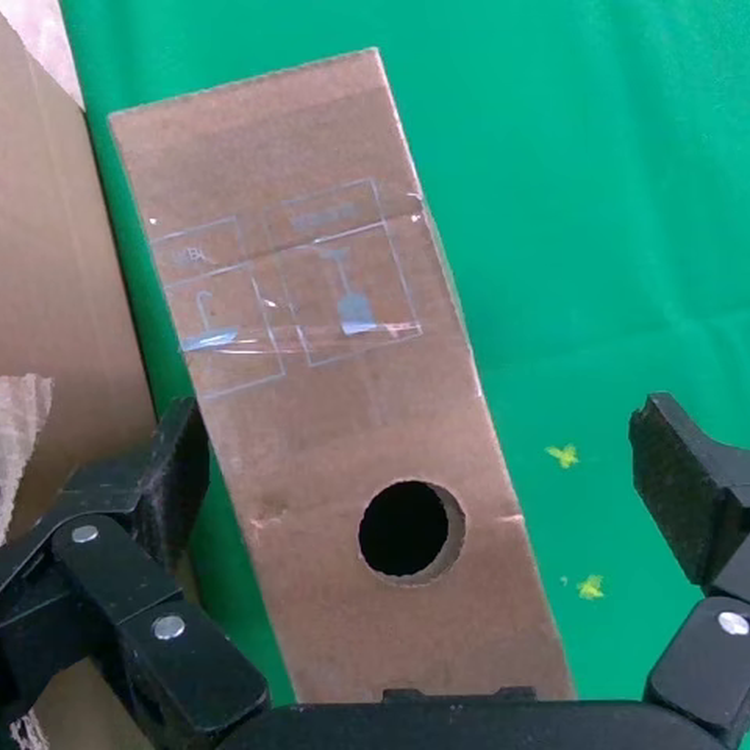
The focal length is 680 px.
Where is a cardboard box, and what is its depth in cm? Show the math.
Pixel: (266, 160)
Edge pixels: (215, 445), (473, 363)
Size in pixels = sqrt((473 - 215)^2 + (445 - 363)^2) = 271 px
Real size: about 5.2 cm
Depth = focal length * real size / size in pixels = 680 * 5.2 / 271 = 13.0 cm
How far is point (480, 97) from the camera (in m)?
0.390
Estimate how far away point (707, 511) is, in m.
0.124
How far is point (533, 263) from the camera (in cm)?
39.9
